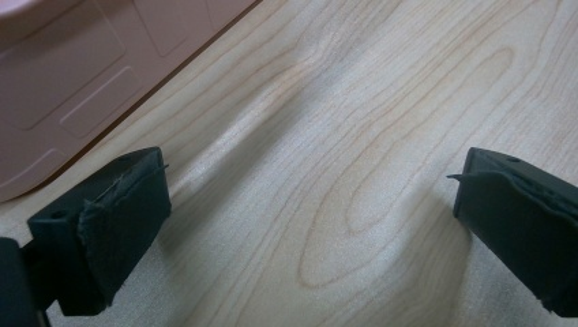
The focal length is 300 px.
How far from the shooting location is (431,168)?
0.102 metres

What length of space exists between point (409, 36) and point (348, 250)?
0.095 m

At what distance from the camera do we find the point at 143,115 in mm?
109

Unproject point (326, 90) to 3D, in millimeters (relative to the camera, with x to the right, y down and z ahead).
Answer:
(15, -28, 114)

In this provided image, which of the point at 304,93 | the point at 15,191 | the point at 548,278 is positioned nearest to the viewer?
the point at 548,278

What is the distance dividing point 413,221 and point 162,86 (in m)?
0.103

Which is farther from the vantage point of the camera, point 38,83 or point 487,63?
point 487,63

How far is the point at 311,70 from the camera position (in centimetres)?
11.8

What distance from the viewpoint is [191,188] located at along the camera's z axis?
0.321 feet

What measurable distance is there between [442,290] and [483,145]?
5.4 cm

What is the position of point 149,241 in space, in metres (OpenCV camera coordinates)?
(-0.035, 0.020, 0.075)

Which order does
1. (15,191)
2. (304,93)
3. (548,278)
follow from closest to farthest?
(548,278) < (15,191) < (304,93)

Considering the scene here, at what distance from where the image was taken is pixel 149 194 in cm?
7.5

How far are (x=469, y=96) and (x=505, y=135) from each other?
0.020 metres

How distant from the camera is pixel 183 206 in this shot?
0.313ft

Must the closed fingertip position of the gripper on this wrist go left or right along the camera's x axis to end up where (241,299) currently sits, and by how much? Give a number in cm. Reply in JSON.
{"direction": "left", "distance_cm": 2.4}

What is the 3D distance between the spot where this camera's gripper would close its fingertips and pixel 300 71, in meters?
0.044

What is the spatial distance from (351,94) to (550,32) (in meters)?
0.097

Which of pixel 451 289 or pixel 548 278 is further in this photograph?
pixel 451 289

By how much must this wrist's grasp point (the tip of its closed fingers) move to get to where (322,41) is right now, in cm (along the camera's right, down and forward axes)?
(0.4, -5.8, 1.2)

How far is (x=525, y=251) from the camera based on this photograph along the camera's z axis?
0.065m

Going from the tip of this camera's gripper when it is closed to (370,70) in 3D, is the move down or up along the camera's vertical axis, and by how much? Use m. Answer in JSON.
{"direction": "up", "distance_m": 0.044}

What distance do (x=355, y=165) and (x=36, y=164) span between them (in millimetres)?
98

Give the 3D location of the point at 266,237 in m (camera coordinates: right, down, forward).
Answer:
(-0.007, 0.023, 0.092)

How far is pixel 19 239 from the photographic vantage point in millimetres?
82

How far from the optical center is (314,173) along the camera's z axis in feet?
0.330

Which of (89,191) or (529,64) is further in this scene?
(529,64)
